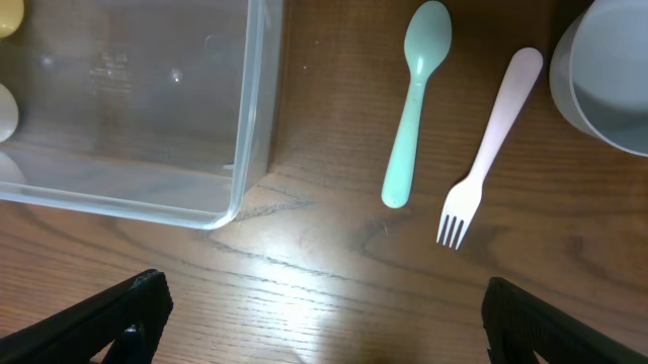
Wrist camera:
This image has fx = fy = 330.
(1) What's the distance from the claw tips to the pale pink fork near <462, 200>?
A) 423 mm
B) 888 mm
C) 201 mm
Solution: C
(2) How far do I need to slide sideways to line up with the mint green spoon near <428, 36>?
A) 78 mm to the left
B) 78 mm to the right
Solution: B
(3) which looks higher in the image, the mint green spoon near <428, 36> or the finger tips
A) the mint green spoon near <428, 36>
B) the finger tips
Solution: A
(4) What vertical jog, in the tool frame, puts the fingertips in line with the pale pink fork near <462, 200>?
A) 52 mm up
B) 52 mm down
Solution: B
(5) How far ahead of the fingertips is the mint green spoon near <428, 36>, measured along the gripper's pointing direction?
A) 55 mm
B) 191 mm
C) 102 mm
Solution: B
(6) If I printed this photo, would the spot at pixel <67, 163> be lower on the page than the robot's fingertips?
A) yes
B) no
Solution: B
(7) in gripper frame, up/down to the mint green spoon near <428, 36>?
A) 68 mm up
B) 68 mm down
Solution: A
